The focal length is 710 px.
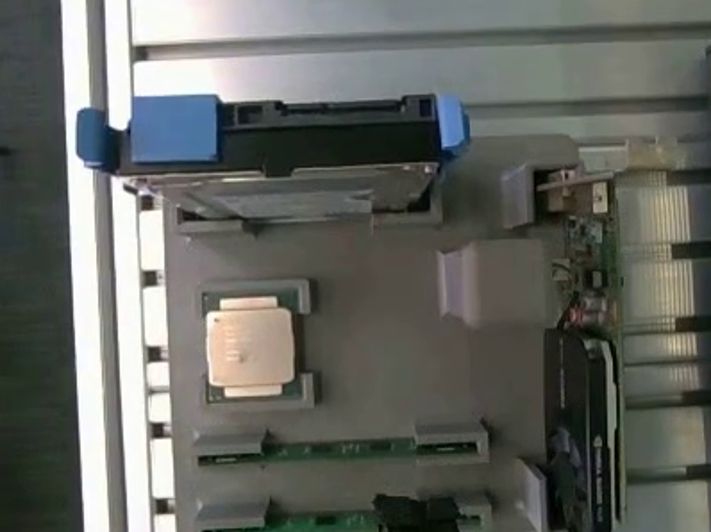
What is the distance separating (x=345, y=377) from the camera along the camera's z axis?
0.362 m

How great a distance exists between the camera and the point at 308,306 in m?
0.353

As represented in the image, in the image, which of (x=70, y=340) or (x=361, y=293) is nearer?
(x=361, y=293)

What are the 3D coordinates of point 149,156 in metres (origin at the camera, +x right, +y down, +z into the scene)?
(-0.062, -0.033, 0.214)

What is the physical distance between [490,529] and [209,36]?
0.291 metres

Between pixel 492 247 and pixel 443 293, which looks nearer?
pixel 492 247

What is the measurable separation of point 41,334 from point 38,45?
50.5 centimetres

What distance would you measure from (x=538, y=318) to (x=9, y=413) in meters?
1.207

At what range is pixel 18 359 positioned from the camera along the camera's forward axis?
1.219 meters

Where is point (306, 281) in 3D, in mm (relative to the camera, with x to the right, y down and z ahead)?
(-24, 7, 353)

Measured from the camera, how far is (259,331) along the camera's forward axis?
1.150ft

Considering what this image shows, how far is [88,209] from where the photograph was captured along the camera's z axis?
376 mm

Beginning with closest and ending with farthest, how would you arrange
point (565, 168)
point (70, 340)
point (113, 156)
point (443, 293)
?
1. point (113, 156)
2. point (565, 168)
3. point (443, 293)
4. point (70, 340)

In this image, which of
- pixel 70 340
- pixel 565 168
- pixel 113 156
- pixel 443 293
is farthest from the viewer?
pixel 70 340

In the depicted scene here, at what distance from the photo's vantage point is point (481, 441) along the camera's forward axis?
34.1cm

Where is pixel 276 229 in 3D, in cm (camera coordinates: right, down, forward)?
(-4.1, -1.9, 36.5)

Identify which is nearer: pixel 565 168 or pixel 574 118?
pixel 565 168

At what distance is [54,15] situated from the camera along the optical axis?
124.3 cm

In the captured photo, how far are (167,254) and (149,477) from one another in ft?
0.386

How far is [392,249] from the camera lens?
36.4 centimetres

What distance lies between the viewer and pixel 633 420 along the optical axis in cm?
37.0

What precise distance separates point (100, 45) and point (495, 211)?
229 mm

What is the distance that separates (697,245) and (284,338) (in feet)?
0.739
